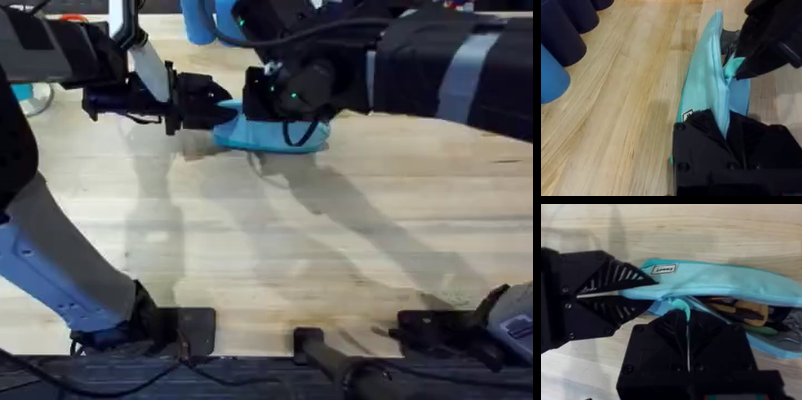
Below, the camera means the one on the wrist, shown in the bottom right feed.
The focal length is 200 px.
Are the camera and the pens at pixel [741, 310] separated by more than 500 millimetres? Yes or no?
no
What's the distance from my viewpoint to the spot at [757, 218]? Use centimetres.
roughly 25.9 centimetres
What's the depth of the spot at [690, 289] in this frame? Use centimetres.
roughly 21.1 centimetres
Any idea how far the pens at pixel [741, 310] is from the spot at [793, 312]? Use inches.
roughly 2.4 inches
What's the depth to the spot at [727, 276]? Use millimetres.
roughly 216 millimetres
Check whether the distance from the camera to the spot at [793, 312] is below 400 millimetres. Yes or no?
yes
